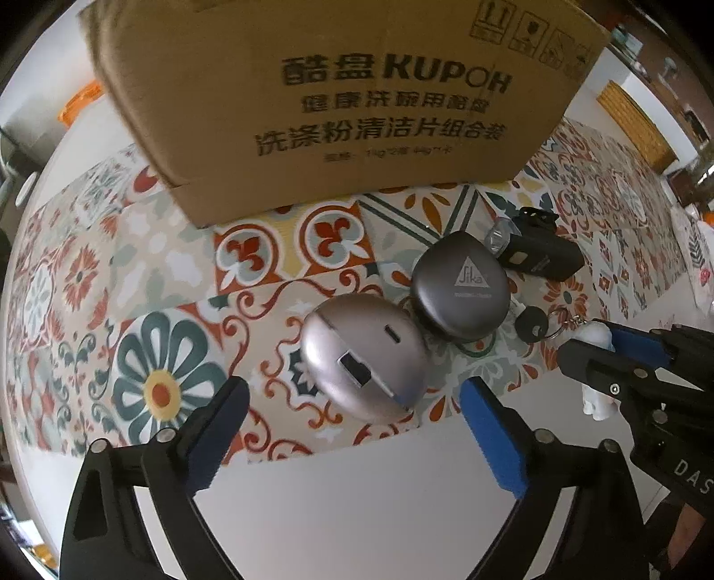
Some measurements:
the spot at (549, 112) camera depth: 10 cm
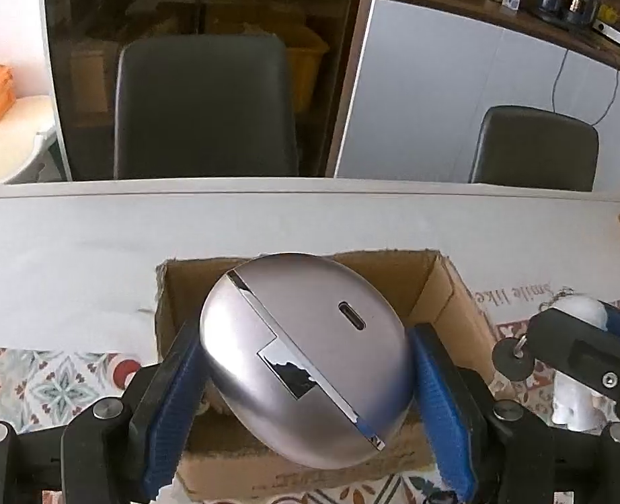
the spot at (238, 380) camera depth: 10 cm
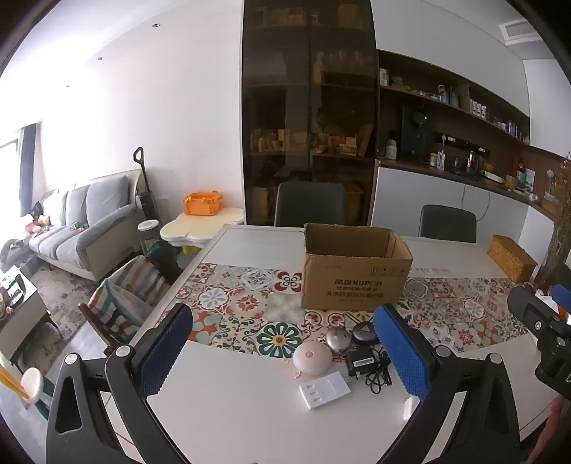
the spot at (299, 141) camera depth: 128 cm
